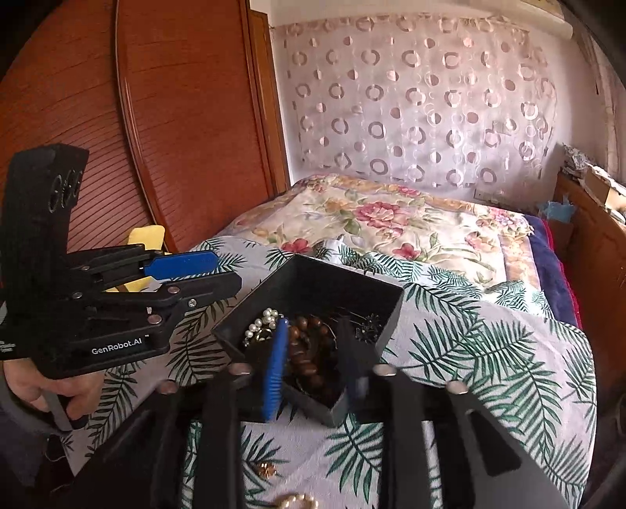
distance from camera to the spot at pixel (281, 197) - 1251 millimetres
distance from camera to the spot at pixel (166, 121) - 681 millimetres
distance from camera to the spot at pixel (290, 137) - 2069 millimetres
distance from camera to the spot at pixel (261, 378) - 73 millimetres
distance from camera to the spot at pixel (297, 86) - 1719 millimetres
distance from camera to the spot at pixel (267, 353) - 86 millimetres
